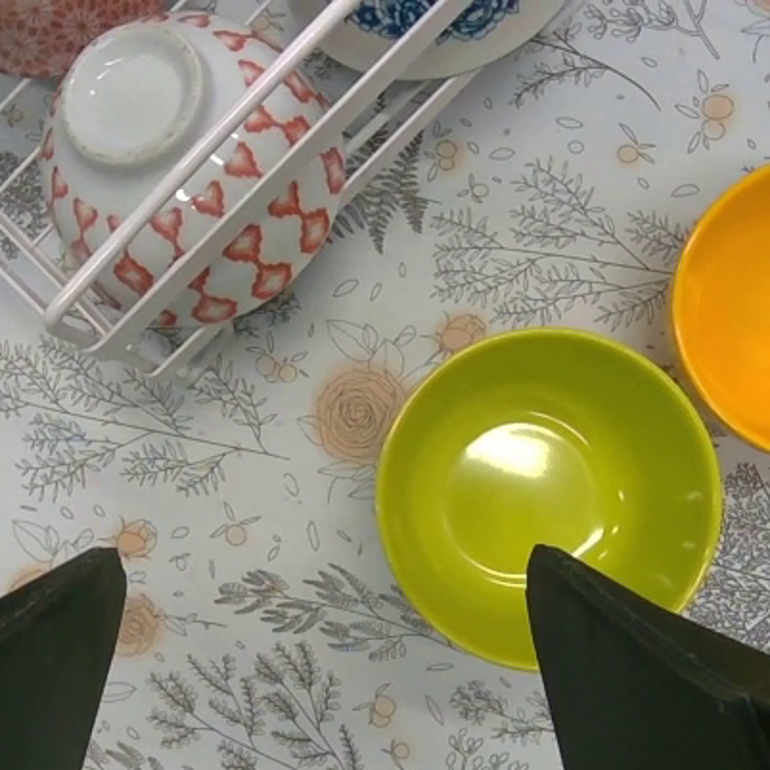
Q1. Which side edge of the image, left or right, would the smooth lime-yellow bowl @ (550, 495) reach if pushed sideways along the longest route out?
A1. left

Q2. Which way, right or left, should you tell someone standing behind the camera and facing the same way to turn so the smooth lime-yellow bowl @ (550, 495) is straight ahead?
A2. right

